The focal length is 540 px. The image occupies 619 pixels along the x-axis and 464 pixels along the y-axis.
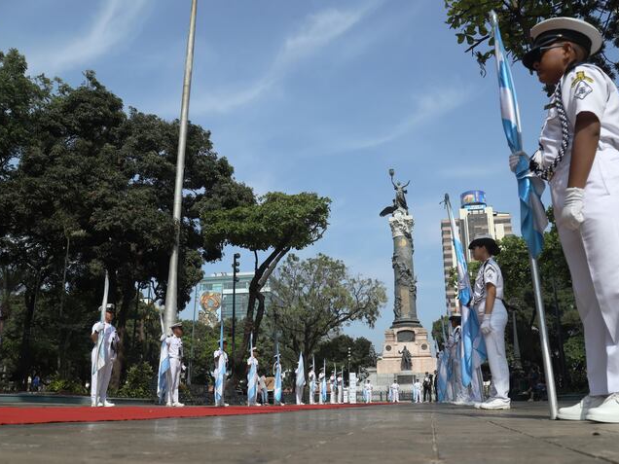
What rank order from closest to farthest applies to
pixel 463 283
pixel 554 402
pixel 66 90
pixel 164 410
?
pixel 554 402, pixel 164 410, pixel 463 283, pixel 66 90

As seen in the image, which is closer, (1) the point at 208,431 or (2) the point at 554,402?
(1) the point at 208,431

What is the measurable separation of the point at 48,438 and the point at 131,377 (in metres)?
16.0

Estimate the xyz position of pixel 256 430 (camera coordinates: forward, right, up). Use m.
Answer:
(2.85, -0.28, -1.04)

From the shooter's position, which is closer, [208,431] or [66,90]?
[208,431]

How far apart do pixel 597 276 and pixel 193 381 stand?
173 feet

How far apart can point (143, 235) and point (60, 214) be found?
308 cm

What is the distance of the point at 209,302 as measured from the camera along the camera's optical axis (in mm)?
70680

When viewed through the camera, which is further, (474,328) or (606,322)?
(474,328)

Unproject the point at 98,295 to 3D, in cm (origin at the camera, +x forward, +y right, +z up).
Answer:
(2465, -950, -285)

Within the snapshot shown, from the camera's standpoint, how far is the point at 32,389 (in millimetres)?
28080

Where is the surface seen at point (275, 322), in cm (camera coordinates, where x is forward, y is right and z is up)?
(3443, -212, -572)

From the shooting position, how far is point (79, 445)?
198cm

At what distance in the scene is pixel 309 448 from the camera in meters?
1.87

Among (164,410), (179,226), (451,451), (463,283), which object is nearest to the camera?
(451,451)

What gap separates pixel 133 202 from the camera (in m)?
20.0

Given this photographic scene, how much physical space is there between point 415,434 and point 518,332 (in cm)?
4230

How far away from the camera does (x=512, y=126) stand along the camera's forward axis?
4.23m

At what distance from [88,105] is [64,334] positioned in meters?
11.4

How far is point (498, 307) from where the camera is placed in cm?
656

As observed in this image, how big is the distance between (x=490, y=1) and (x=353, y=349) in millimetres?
60148

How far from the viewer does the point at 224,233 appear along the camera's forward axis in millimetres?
22736

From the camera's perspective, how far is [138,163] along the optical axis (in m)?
22.0
